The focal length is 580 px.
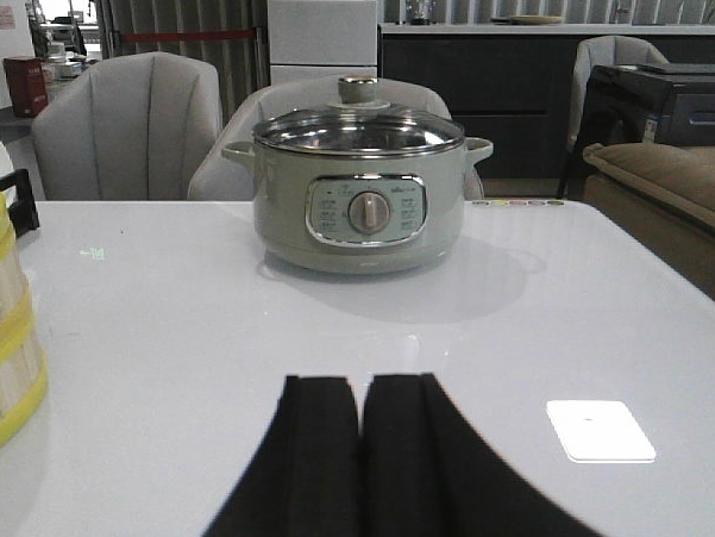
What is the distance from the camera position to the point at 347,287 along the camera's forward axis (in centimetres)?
61.1

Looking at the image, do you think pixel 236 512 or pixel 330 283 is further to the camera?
pixel 330 283

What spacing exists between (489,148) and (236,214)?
0.36m

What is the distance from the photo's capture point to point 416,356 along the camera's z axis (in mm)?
485

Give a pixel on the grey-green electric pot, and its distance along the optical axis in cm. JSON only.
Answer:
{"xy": [358, 191], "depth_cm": 56.1}

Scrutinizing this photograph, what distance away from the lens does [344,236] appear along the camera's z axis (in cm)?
57.6

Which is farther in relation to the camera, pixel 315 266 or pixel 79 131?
pixel 79 131

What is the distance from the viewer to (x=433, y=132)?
25.42 inches

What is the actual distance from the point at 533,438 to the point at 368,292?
254mm

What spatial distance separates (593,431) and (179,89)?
133.0 centimetres

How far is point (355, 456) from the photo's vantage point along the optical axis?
12.3 cm

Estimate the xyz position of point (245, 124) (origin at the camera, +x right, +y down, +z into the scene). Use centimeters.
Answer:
(-19.0, -24.4, 99.2)

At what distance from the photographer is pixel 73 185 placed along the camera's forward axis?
1.48m

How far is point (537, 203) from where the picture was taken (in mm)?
889

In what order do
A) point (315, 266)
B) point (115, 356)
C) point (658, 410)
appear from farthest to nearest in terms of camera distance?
point (315, 266), point (115, 356), point (658, 410)

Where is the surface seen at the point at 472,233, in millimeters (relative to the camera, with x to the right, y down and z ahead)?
(151, -45, 767)

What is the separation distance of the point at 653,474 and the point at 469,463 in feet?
1.02

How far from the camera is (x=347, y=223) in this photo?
570 mm
